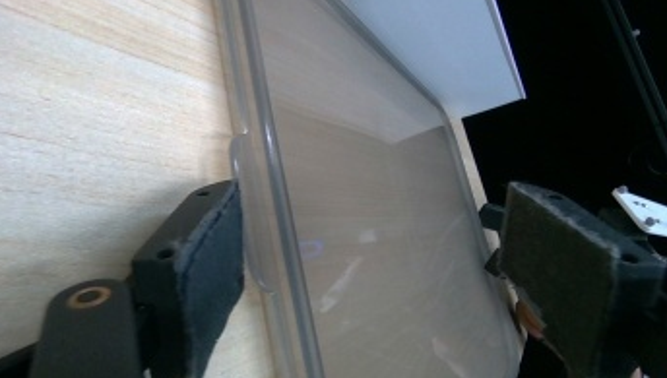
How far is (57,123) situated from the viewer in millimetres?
80

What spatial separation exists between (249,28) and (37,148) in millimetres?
82

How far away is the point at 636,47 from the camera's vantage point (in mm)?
1075

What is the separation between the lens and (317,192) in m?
0.158

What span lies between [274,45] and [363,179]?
7.3cm

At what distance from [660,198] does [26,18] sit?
1.344 m

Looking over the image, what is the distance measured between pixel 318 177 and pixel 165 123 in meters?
0.070

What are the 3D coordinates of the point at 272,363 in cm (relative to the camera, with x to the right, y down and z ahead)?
(-1.4, 4.1, 9.9)

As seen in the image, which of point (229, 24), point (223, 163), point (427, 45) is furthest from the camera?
point (427, 45)

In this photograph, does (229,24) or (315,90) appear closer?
(229,24)

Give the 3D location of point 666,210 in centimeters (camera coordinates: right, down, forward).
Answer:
(27.6, 1.8, 34.6)

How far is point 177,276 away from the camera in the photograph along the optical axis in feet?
0.199

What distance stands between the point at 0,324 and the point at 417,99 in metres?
0.306

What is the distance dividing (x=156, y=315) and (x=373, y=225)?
13.9 centimetres

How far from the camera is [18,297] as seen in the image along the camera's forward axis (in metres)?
0.067

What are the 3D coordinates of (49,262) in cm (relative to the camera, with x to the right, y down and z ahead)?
(-4.9, 1.3, 7.2)

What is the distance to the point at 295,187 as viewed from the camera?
14.1 centimetres

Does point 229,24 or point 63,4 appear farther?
point 229,24

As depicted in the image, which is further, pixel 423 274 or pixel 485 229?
pixel 485 229

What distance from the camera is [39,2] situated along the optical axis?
0.084 meters

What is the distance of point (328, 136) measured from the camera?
0.594ft

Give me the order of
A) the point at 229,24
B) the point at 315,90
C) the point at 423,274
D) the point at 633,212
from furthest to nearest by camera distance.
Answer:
the point at 633,212, the point at 423,274, the point at 315,90, the point at 229,24

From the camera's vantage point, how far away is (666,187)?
1.068 metres
